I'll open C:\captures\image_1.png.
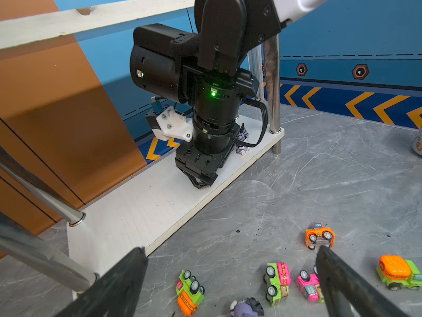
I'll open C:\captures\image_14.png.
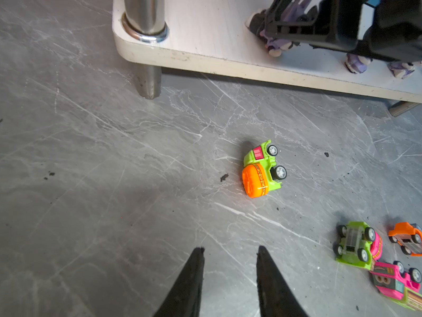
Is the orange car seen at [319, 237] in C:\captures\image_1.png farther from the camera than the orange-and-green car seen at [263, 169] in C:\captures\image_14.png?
yes
